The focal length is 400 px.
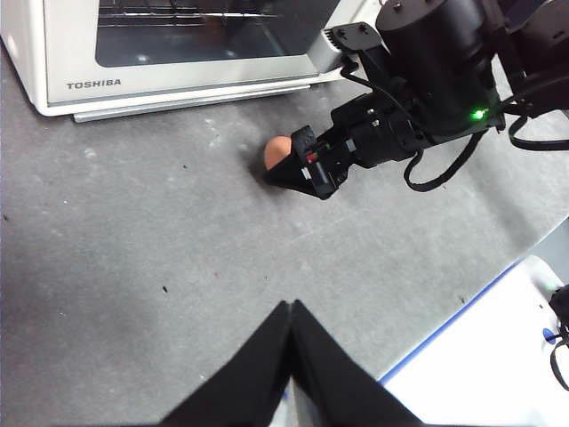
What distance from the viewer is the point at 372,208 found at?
1.532 feet

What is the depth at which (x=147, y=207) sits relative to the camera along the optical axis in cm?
34.6

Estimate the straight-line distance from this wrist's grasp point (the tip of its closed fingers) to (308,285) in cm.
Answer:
25.7

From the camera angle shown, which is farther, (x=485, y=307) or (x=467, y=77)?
(x=485, y=307)

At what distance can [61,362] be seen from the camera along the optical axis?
26.5 centimetres

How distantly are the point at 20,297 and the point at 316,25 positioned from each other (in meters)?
0.345

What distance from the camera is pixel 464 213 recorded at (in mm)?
538

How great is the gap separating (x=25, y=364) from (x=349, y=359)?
10.14 inches

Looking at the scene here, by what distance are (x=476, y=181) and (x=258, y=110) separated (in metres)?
0.339

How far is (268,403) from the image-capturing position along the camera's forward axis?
0.082 metres

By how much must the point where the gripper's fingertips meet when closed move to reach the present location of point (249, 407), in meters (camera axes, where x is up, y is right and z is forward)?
(-0.004, -0.008, -0.052)

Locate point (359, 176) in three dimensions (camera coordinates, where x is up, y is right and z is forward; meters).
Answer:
(0.045, 0.082, 0.486)

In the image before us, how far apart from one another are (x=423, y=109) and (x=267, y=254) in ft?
0.600

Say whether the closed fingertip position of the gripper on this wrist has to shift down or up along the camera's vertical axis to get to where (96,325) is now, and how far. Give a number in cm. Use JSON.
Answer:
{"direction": "down", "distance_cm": 4.8}

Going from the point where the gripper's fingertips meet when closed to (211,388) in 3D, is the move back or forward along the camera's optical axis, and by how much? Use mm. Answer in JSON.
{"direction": "back", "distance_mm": 46}

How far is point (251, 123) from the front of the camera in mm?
451

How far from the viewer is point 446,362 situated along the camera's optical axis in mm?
400

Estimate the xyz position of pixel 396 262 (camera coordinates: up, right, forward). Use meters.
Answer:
(-0.053, 0.115, 0.440)

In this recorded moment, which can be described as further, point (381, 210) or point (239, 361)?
point (381, 210)

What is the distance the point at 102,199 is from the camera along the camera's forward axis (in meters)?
0.332

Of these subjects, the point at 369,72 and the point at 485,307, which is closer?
the point at 369,72

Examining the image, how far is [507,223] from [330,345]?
22.16 inches

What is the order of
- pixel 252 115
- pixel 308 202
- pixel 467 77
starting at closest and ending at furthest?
pixel 467 77 → pixel 308 202 → pixel 252 115

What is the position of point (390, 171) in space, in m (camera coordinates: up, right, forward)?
(0.055, 0.127, 0.517)

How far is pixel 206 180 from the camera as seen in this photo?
1.268 ft

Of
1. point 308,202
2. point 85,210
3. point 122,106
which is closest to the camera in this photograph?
point 85,210
